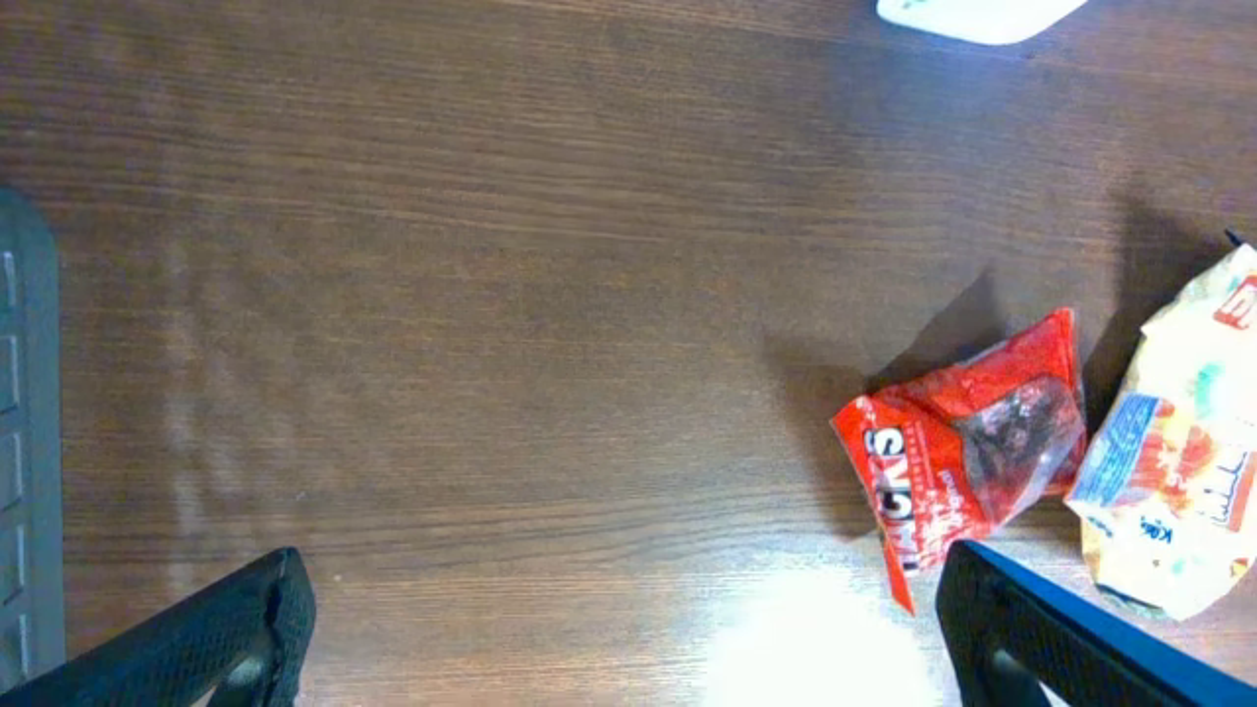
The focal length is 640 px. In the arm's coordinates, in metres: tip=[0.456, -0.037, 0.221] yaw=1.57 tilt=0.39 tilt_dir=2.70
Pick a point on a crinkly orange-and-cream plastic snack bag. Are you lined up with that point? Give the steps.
Crinkly orange-and-cream plastic snack bag: pixel (1163, 501)
Where the gripper would land: (548, 375)
Offset right in the picture ≈ 0.308 m
Offset up in the picture ≈ -0.061 m
Picture right, in the arm's axes = (cos(yaw), sin(yaw)) = (cos(1.57), sin(1.57)) = (0.001, 1.000)
Picture up, in the arm's axes = (-sin(yaw), cos(yaw)) = (-1.000, 0.001)
Move = offset right × picture right + offset up × picture up = 0.308 × (0.001, 1.000) + (-0.061) × (-1.000, 0.001) = (0.061, 0.308) m
Goal = tip + move = (0.456, -0.037) + (0.061, 0.308) = (0.517, 0.271) m
Length of the move = √(0.061² + 0.308²) = 0.314 m
Lined up (within 0.02 m)? 0.314 ≥ 0.02, so no
